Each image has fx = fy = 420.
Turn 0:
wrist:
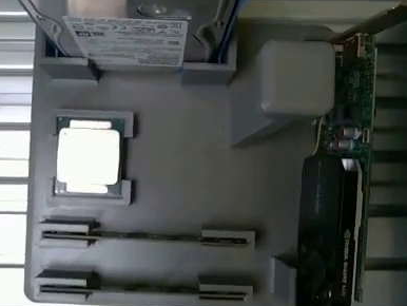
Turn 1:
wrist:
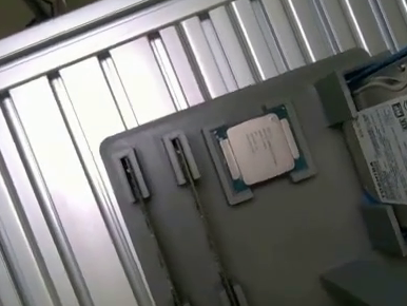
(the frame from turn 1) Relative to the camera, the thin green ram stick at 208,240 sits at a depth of 0.293 meters.
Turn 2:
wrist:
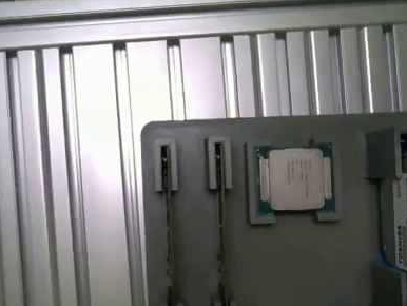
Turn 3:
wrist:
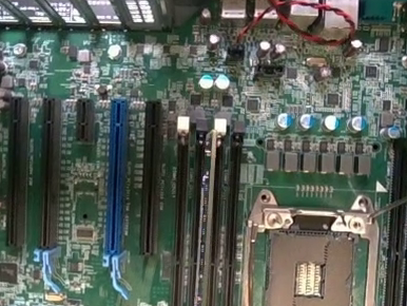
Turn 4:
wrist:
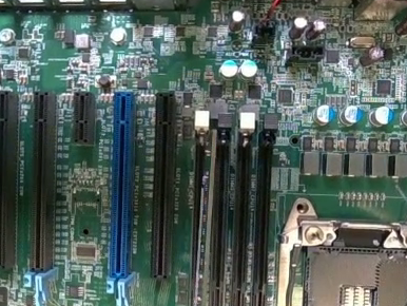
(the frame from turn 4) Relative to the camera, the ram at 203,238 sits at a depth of 0.204 meters.
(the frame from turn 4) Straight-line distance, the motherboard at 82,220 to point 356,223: 0.136 meters.
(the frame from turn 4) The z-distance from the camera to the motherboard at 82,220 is 0.207 meters.
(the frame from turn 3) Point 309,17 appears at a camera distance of 0.229 meters.
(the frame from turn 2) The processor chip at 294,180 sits 0.290 meters from the camera.
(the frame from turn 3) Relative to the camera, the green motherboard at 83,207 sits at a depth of 0.247 meters.
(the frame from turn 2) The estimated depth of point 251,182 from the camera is 0.290 meters.
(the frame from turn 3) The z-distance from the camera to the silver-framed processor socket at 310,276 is 0.247 meters.
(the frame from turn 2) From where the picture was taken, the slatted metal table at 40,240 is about 0.289 meters away.
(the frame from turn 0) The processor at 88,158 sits 0.278 meters from the camera.
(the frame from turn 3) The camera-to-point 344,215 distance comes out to 0.246 meters.
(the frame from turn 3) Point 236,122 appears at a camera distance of 0.234 meters.
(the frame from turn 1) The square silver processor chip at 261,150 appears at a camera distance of 0.289 meters.
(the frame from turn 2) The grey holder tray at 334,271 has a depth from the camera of 0.301 meters.
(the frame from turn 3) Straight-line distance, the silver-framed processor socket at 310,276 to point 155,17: 0.173 meters.
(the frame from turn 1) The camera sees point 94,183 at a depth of 0.298 meters.
